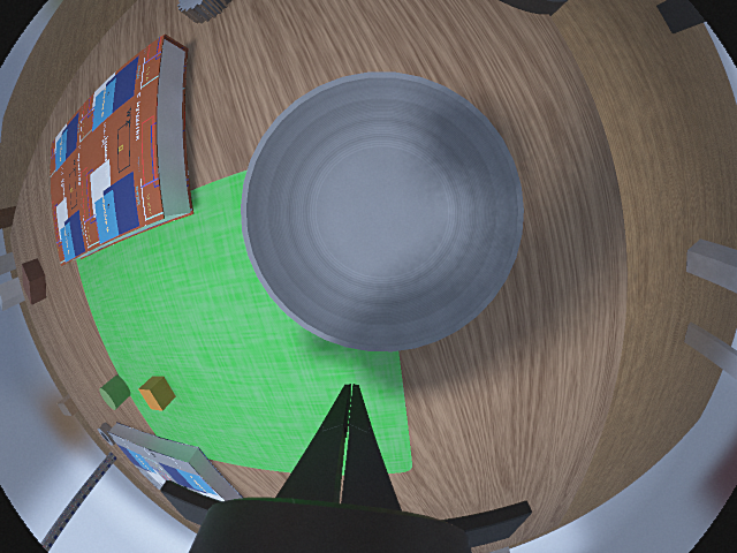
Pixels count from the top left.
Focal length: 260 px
- the cylinder seen at (115, 392) or the bowl seen at (381, 211) nearer camera: The bowl
- nearest to cam (the book seen at (126, 157)|the block seen at (157, 393)): The book
- direct distance the cylinder seen at (115, 392)–the bowl seen at (381, 211): 13.1 inches
- measured depth of pixel (93, 254): 5.9 inches
- measured distance the book seen at (126, 157) to the block seen at (157, 393): 7.6 inches
- measured depth of pixel (228, 335): 6.3 inches
